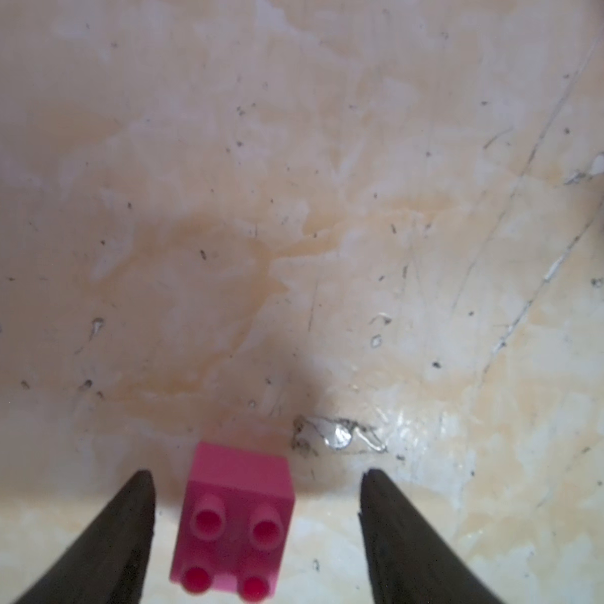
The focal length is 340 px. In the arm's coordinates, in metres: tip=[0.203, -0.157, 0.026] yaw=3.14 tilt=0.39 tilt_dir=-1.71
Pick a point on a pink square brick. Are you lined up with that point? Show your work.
Pink square brick: at (239, 496)
Going straight down, the gripper lands at: (254, 484)
Offset right in the image: about -0.004 m
Offset up in the image: about -0.002 m
Image right, in the arm's axes = (cos(yaw), sin(yaw)) = (cos(3.14), sin(3.14)) = (-1.000, 0.002)
Image up, in the arm's axes = (-sin(yaw), cos(yaw)) = (-0.002, -1.000)
Move = offset right * image right + offset up * image up = -0.004 * (-1.000, 0.002) + (-0.002) * (-0.002, -1.000) = (0.004, 0.002) m
Target = tip + move = (0.203, -0.157) + (0.004, 0.002) = (0.207, -0.155) m
Length of the move = sqrt(0.004^2 + 0.002^2) = 0.004 m
Lined up (within 0.02 m)? 0.004 < 0.02, so yes
